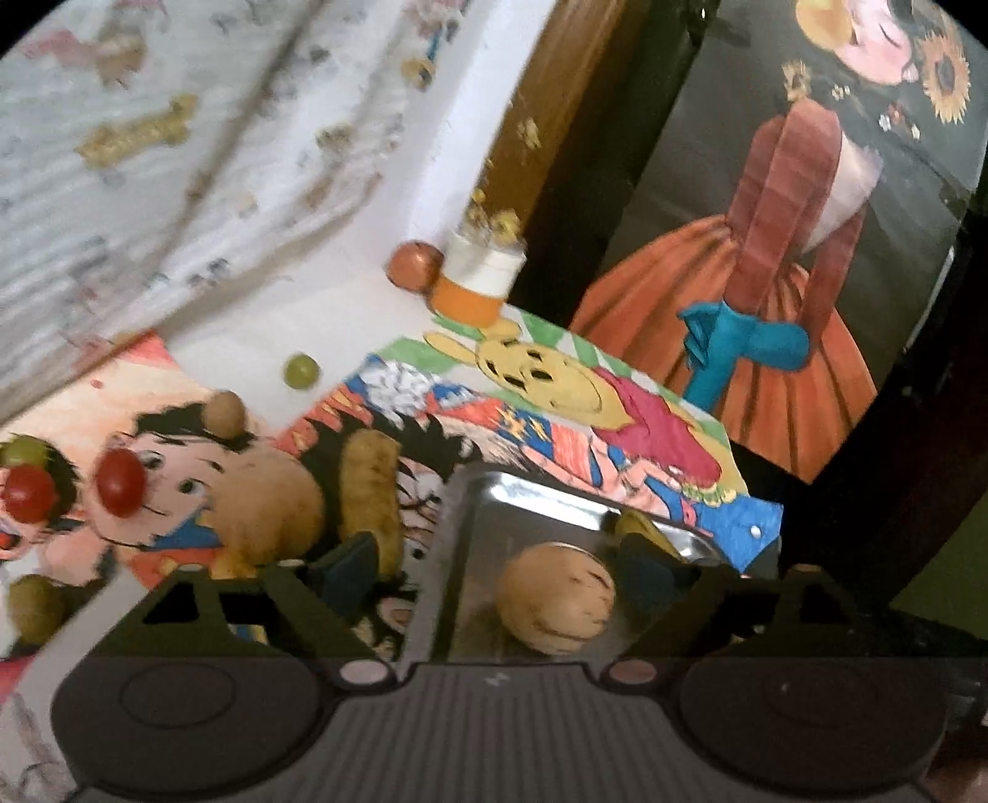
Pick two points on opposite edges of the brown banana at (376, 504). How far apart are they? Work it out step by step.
Physical size: about 2.9 cm
Edges: (339, 504), (399, 504)
Size in pixels = 399 - 339 = 60 px
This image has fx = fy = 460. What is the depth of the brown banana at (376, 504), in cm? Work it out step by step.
Depth = focal length * physical size / size in pixels = 460 * 2.9 / 60 = 22.2 cm
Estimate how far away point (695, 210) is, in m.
0.648
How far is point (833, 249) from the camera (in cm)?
59.6
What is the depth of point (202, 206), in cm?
22.3
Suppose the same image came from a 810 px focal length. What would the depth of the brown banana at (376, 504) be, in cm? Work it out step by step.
Depth = focal length * physical size / size in pixels = 810 * 2.9 / 60 = 39.1 cm
